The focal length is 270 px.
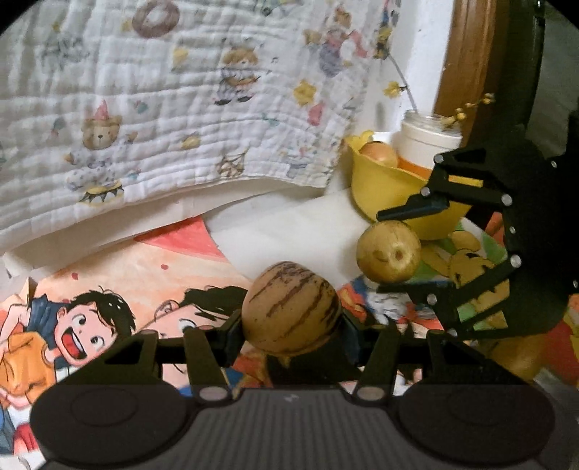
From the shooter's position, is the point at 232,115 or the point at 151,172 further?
the point at 232,115

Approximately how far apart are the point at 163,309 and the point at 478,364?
8.64 inches

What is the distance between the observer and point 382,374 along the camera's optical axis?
0.225 feet

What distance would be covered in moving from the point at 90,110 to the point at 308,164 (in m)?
0.234

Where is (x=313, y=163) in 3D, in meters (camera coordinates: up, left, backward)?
(0.102, -0.024, -0.302)

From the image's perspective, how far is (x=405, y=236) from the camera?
0.588ft

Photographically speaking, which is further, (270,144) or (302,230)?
(302,230)

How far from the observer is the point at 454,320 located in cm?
14.5

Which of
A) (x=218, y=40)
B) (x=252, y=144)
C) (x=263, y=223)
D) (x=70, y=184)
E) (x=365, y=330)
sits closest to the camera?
(x=365, y=330)

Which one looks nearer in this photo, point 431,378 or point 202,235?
point 431,378

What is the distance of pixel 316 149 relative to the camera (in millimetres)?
295

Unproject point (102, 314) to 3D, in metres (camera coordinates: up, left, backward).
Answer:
(-0.055, 0.162, -0.182)

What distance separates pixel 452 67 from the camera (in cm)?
31.8

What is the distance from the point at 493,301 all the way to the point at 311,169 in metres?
0.288

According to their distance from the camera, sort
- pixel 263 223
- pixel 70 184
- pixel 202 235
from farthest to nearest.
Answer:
pixel 263 223 → pixel 202 235 → pixel 70 184

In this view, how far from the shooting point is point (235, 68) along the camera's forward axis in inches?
7.33

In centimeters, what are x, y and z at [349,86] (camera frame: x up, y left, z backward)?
(19.2, -6.6, -26.5)

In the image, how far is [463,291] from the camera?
14.2 cm

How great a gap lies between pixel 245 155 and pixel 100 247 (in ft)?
0.546

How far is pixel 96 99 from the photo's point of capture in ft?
0.401

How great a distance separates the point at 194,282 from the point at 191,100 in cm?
15.9

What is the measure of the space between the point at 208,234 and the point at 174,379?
6.70 inches

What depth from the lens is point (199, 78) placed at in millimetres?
172
